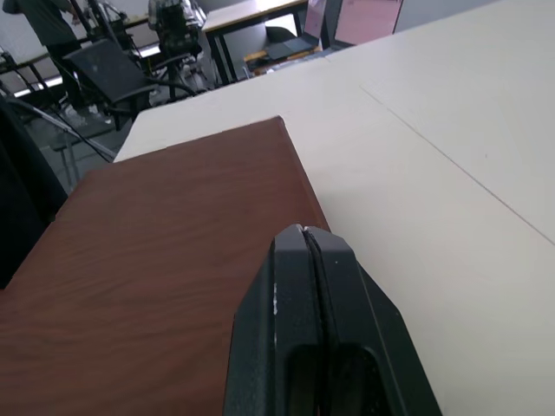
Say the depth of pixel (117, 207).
That's 23.2 centimeters.

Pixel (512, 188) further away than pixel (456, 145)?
no

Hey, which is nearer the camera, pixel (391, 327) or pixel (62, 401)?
It's pixel (391, 327).

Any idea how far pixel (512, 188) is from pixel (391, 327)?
About 25.3 centimeters apart.

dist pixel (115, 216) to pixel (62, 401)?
About 12.2 centimeters apart.

